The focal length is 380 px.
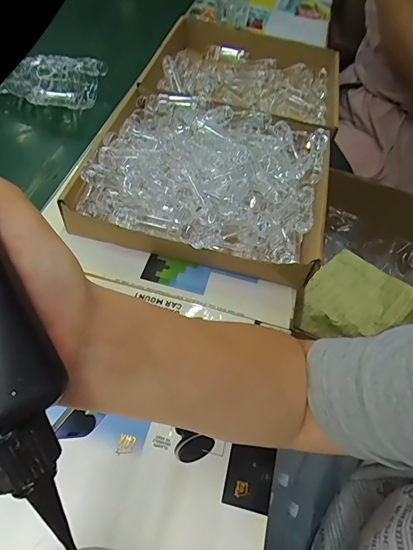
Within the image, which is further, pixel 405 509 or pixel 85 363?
pixel 405 509

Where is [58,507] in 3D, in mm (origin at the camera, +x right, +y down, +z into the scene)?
(-58, 90, 149)

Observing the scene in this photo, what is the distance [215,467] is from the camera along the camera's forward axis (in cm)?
33.3

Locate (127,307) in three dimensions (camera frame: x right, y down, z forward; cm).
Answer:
(-3.9, 1.6, 18.6)

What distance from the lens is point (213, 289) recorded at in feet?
1.458

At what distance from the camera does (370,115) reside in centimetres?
84.9

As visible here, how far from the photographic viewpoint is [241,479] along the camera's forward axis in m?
0.334

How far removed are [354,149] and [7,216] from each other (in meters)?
0.837

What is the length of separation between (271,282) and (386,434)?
0.778 ft

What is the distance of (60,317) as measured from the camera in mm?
150

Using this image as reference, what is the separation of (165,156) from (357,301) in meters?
0.406

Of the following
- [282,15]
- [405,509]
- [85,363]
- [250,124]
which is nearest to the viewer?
[85,363]

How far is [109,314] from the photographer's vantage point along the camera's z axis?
0.168m

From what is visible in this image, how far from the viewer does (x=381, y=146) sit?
0.830m

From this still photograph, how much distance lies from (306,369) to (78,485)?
0.679ft

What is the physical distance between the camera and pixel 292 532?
439 millimetres

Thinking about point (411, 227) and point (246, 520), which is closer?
point (246, 520)

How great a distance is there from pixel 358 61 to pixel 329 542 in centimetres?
94.3

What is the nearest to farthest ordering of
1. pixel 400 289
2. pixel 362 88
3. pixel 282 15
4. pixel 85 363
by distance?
pixel 85 363
pixel 400 289
pixel 362 88
pixel 282 15

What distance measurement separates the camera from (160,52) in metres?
0.664

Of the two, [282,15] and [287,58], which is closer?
[287,58]

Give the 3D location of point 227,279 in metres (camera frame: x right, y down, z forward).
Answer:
(0.026, 0.005, 0.456)

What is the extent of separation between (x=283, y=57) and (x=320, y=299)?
19.96 inches
